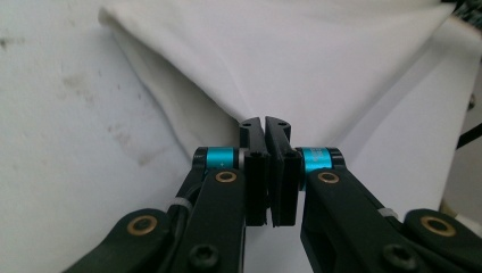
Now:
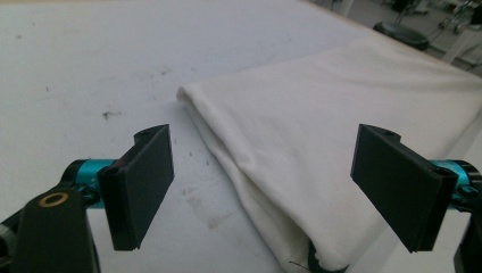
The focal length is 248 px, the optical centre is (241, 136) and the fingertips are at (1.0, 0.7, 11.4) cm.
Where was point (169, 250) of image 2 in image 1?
[92, 190]
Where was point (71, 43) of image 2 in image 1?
out of view
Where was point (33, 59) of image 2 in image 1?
out of view
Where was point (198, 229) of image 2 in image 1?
[126, 166]
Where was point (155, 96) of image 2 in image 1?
[72, 19]
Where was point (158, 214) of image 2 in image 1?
[79, 154]
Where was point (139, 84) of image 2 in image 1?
[50, 6]
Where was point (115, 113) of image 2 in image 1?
[16, 41]
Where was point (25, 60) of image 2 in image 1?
out of view
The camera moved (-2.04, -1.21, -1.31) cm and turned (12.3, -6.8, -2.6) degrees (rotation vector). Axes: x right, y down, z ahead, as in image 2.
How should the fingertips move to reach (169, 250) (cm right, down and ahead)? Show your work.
Same point in image 1: (92, 190)
Lens distortion: small
Without the rotation = (92, 190) rotated by (-12.3, 6.8, 2.6) degrees = (118, 237)
Shift in x = 118 − 169 = -51 px
Pixels from centre = 118 − 241 = -123 px
Depth = (focal length × move right − pixels from centre × move ahead) / shift = (248 × (-2.04) − (-123) × (-1.31)) / (-51) = (-505.92 − 161.13) / (-51) = -667.05 / (-51) = 13.1 cm
Right of the camera = (x − centre x) × depth / focal length = (169 − 241) × 13.1 / 248 = -3.8 cm
Down from the camera = (y − centre y) × depth / focal length = (250 − 136) × 13.1 / 248 = 6.0 cm
Offset = (right, down, depth) − fingertips = (-3.8, 6.0, 13.1) − (1.0, 0.7, 11.4) = (-4.8, 5.3, 1.7) cm
Between the fingers? no
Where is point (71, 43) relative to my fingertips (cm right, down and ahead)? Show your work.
Same point in image 1: out of view, so can't triangulate
Estimated depth ≈ 25.4 cm
Right of the camera ≈ -17.7 cm
Down from the camera ≈ -9.6 cm
Offset = (right, down, depth) − fingertips = (-17.7, -9.6, 25.4) − (1.0, 0.7, 11.4) = (-18.7, -10.3, 14.0) cm
Between the fingers? no
